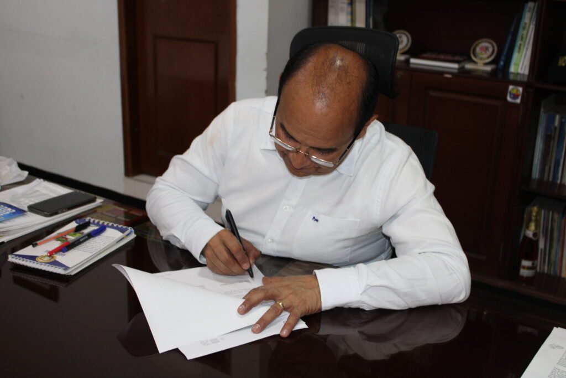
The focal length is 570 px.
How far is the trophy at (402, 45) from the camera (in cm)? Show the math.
Edges: (401, 29), (405, 60)
True size across the line of sight ≈ 17.0 cm
Size in pixels = √((405 − 401)² + (60 − 29)²) = 31 px
Depth = focal length × true size ÷ size in pixels = 570 × 17.0 ÷ 31 = 312.6 cm
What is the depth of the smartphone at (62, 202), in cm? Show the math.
Edges: (32, 213), (91, 194)
True size across the line of sight ≈ 18.2 cm
Size in pixels = √((91 − 32)² + (213 − 194)²) = 62 px
Depth = focal length × true size ÷ size in pixels = 570 × 18.2 ÷ 62 = 167.3 cm
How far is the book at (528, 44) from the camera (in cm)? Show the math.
Edges: (536, 3), (522, 74)
True size across the line of sight ≈ 34.8 cm
Size in pixels = √((536 − 522)² + (74 − 3)²) = 72 px
Depth = focal length × true size ÷ size in pixels = 570 × 34.8 ÷ 72 = 275.5 cm
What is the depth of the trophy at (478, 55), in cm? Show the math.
Edges: (482, 38), (482, 71)
True size across the line of sight ≈ 17.0 cm
Size in pixels = 71 − 38 = 33 px
Depth = focal length × true size ÷ size in pixels = 570 × 17.0 ÷ 33 = 293.6 cm
